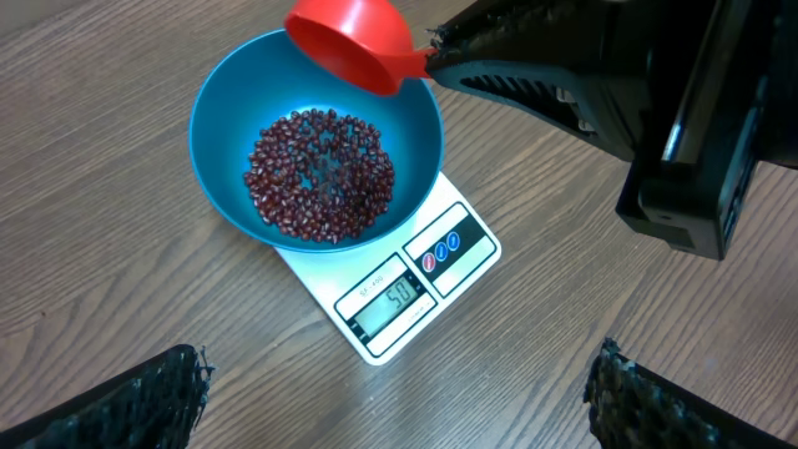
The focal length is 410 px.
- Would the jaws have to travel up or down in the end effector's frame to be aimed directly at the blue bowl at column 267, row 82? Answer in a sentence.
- To aim directly at the blue bowl at column 267, row 82, the end effector must shift, in its own frame, up.
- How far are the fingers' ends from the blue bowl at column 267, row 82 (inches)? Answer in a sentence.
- The gap between the jaw tips and the blue bowl is about 10.8 inches.
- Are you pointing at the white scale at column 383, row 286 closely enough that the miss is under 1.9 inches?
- Nope
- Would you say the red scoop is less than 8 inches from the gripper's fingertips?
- Yep
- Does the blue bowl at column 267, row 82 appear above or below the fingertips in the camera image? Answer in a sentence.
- The blue bowl at column 267, row 82 appears above the fingertips in the camera image.
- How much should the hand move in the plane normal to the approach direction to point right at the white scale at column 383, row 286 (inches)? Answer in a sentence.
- To line the gripper up with the white scale at column 383, row 286 in its own frame, it should move 0.5 inches to the left and 4.6 inches down.
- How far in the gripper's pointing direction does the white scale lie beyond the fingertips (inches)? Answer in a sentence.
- The forward distance from the fingertips along the tool axis to the white scale is 7.9 inches.
